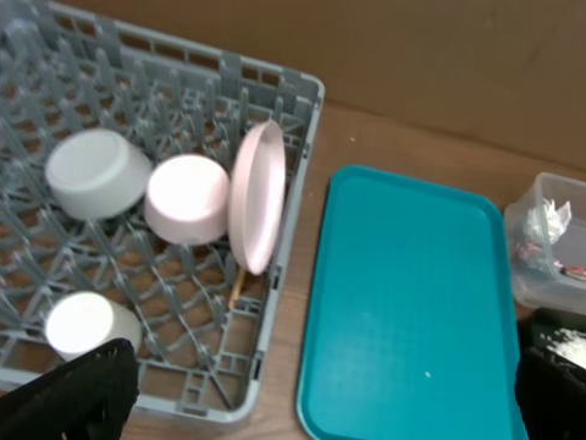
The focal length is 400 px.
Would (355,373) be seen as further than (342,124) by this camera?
No

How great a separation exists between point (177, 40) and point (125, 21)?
152 mm

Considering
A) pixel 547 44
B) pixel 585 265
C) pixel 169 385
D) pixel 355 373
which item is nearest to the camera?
pixel 169 385

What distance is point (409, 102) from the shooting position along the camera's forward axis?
2.299 ft

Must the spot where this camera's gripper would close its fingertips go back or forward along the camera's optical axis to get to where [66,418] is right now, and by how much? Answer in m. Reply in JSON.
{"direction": "back", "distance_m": 0.020}

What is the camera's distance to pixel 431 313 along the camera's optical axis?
0.55 meters

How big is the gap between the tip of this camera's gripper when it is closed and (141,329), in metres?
0.41

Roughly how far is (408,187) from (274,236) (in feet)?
0.89

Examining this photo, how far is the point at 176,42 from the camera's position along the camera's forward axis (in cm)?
60.5

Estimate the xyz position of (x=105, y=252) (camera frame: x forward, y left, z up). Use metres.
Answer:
(0.507, 0.229, -0.040)

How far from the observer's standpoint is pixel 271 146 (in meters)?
0.52

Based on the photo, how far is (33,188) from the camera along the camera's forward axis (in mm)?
533

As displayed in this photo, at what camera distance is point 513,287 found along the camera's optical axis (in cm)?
58.8

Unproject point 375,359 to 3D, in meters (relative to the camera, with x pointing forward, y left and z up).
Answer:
(0.510, -0.108, -0.183)

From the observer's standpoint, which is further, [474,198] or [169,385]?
[474,198]

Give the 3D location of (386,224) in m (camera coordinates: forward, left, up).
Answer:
(0.617, -0.148, -0.007)

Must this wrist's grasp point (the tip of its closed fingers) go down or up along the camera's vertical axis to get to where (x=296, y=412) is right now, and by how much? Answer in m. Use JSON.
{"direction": "down", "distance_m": 0.195}

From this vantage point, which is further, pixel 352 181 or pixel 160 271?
pixel 352 181

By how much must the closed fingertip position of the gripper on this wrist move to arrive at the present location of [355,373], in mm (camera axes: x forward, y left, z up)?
(405, -73, -162)

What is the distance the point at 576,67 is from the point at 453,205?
0.28 meters

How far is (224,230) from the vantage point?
1.679ft

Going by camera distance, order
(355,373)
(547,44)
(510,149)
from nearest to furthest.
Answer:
(355,373), (547,44), (510,149)

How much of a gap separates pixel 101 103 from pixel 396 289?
0.53 m

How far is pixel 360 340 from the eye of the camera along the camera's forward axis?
521mm

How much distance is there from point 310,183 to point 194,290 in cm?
24.4

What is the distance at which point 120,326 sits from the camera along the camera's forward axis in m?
0.40

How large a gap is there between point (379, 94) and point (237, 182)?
0.41 metres
